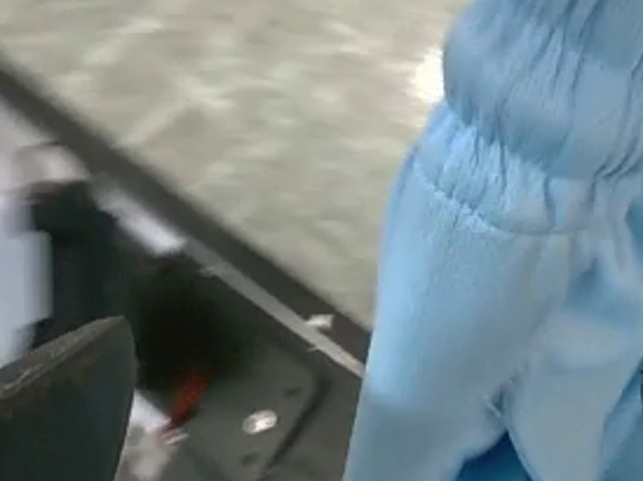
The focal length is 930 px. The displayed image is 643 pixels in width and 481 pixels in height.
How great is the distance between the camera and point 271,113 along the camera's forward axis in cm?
51.2

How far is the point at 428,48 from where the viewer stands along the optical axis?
48.6 cm

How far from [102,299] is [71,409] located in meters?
0.271

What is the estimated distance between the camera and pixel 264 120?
1.685ft

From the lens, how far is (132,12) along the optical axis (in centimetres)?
55.9

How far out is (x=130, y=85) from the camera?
1.802ft

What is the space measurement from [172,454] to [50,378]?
0.381 m

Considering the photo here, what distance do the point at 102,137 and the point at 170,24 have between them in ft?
0.251

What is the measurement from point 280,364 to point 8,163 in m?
0.218

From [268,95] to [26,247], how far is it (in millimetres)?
190

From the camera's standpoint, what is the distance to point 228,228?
0.510m

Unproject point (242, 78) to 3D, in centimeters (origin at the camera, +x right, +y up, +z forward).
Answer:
(-4.3, 9.1, 52.3)

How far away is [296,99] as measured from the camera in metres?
0.508

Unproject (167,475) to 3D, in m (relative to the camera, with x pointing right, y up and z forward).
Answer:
(-0.079, -0.122, 0.489)

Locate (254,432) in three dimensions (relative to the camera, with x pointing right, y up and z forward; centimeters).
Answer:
(-3.3, -9.7, 47.2)

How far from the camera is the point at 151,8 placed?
55.4 cm

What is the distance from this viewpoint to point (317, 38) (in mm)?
510
